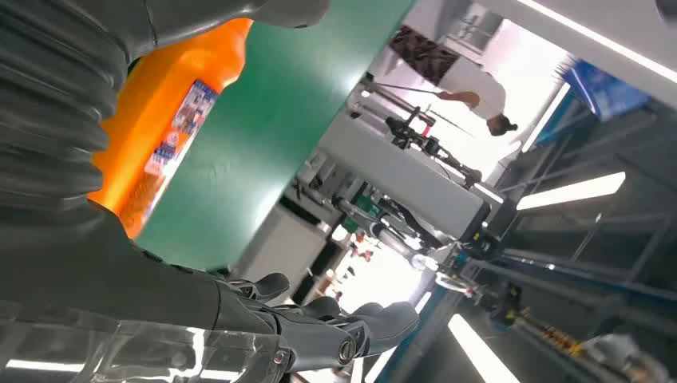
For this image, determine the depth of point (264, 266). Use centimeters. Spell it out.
One hundred ninety-seven centimetres
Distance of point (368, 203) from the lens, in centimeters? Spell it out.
Two hundred three centimetres
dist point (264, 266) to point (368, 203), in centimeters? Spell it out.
Seventy centimetres
